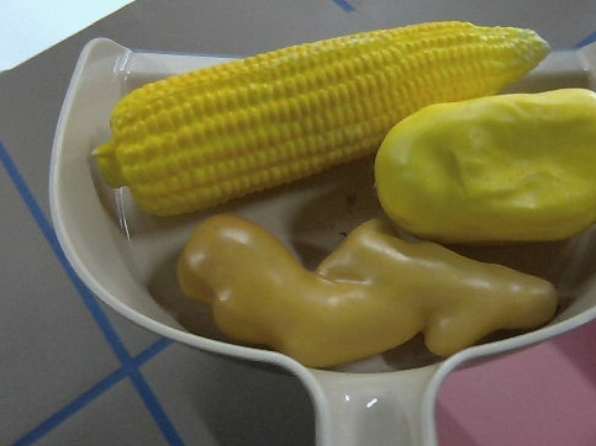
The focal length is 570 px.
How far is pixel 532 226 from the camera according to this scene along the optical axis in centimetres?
18.6

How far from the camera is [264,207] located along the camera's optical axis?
22.3 centimetres

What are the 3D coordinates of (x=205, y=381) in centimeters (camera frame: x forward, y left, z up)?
(46.7, 7.5, -12.9)

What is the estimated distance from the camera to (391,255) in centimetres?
18.6

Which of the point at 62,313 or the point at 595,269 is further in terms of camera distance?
the point at 62,313

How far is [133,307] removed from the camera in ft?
0.612

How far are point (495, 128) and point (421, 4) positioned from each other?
1.688ft

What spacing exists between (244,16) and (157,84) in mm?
503

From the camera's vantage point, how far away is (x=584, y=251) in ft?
0.661

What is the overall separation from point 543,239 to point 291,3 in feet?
1.829

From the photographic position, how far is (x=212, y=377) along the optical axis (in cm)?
46.7

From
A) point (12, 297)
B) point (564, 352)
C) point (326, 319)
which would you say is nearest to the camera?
point (326, 319)

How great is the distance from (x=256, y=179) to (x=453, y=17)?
1.651 ft

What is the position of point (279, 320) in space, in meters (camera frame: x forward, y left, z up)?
(0.179, 0.006, -0.031)

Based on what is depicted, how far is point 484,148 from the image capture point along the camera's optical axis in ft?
0.606

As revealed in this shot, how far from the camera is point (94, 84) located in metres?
0.233

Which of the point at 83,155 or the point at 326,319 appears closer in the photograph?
the point at 326,319

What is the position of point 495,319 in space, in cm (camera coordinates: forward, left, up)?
(17.8, -6.3, -3.1)

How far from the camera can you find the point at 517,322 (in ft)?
0.587

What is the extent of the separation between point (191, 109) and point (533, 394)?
0.346 m

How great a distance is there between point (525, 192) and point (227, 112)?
105 mm

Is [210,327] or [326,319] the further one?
[210,327]

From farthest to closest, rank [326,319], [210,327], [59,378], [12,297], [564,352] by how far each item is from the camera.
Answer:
1. [12,297]
2. [59,378]
3. [564,352]
4. [210,327]
5. [326,319]
